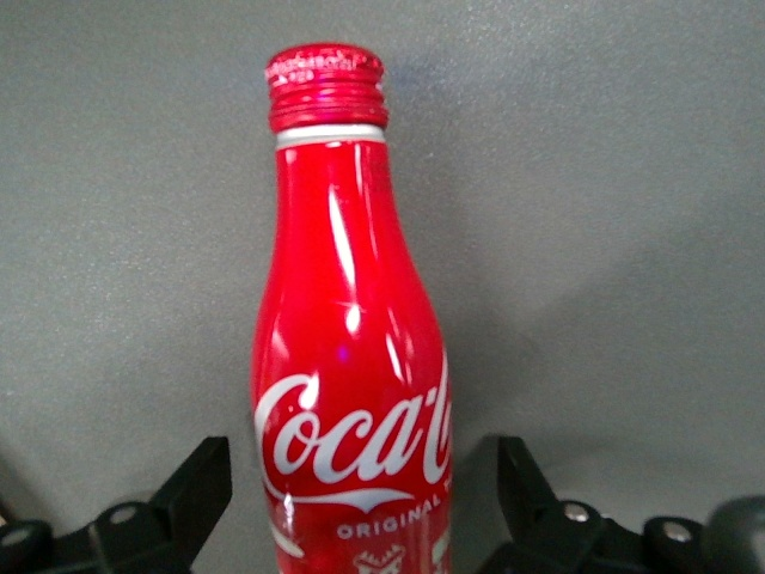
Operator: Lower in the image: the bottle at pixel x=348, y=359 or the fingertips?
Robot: the fingertips
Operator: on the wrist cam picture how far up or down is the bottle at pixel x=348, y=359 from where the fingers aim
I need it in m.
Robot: 0.045 up
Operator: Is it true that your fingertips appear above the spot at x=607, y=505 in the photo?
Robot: yes
